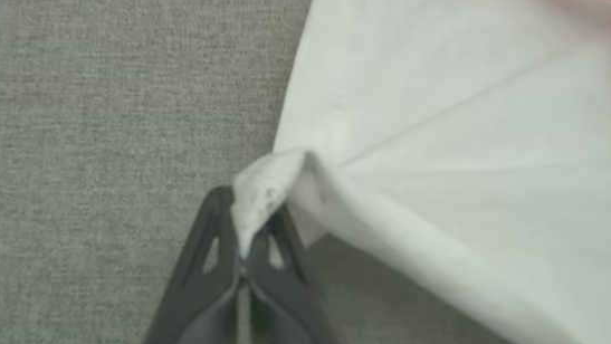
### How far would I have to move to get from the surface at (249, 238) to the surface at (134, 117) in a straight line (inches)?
Around 2.7 in, point to point.

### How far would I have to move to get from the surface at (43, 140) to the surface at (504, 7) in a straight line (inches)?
Around 5.4 in, point to point.

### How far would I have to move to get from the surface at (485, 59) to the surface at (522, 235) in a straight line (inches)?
Around 2.0 in, point to point.

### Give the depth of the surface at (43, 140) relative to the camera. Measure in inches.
Estimated at 5.1 in.

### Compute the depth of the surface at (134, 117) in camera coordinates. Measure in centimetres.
That's 13.7 cm.

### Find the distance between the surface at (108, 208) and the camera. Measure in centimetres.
I'd estimate 12.7 cm.

